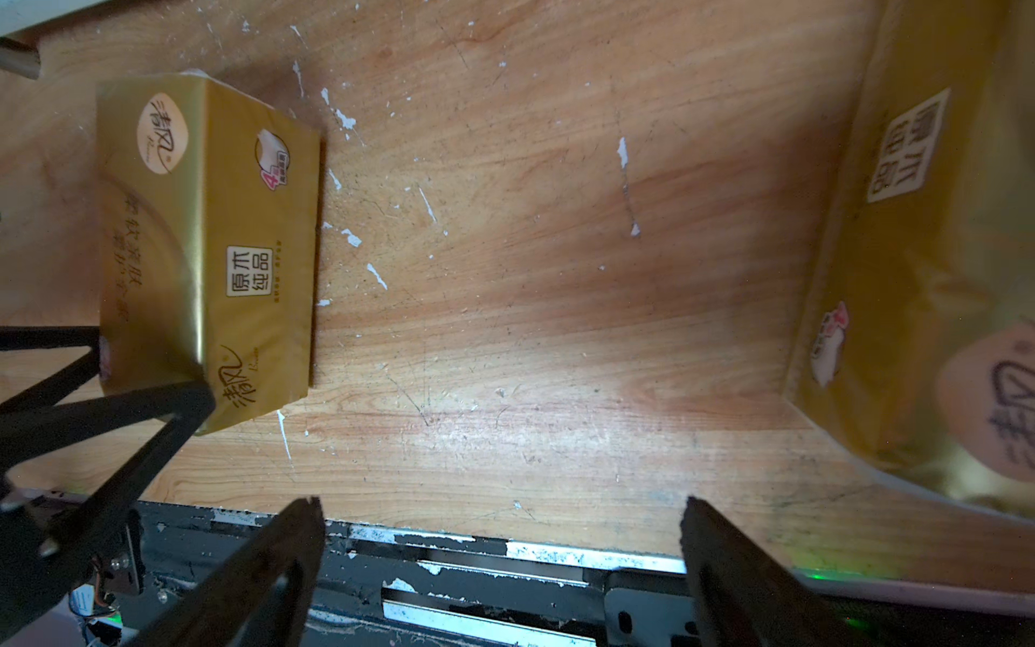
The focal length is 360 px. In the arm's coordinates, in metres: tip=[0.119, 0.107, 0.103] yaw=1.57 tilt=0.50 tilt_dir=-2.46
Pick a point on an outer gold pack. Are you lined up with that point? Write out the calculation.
Outer gold pack: at (210, 165)
Where the gripper would land: (569, 406)
Gap right in the image ≈ -0.153 m
Gap up in the image ≈ 0.106 m
Image right, in the arm's axes = (cos(yaw), sin(yaw)) = (cos(1.57), sin(1.57)) = (0.001, 1.000)
Image up, in the arm's axes = (-sin(yaw), cos(yaw)) = (-1.000, 0.001)
Move = gap right × image right + gap up × image up = -0.153 × (0.001, 1.000) + 0.106 × (-1.000, 0.001) = (-0.106, -0.153) m
New position = tip + move = (0.119, 0.107) + (-0.106, -0.153) = (0.013, -0.046) m
Length of the move = √((-0.106)² + (-0.153)²) = 0.186 m
Lined up (within 0.02 m)? 0.186 ≥ 0.02, so no
